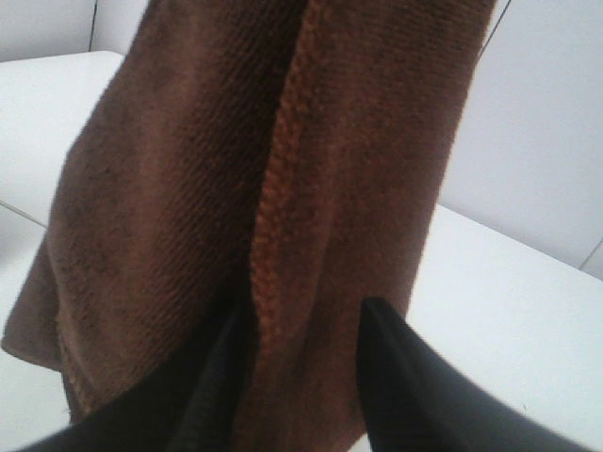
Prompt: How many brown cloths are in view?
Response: Just one

Prompt: How far does the camera sit from the towel at (284, 188) in cm?
Response: 9.4 centimeters

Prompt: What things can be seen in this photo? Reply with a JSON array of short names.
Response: ["brown cloth", "white surface", "dark gripper fingers"]

Prompt: Looking at this photo, what's the depth of the surface at (187, 51) in cm?
Response: 9.2 centimeters

Prompt: Find the real distance, not the image one, between the towel at (284, 188) and the surface at (351, 151). Answer in cm.
Response: 2.1 centimeters

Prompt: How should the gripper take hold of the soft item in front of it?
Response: Pinch a fold and lift gently

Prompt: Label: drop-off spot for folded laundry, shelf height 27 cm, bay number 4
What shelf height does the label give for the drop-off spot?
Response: 27 cm

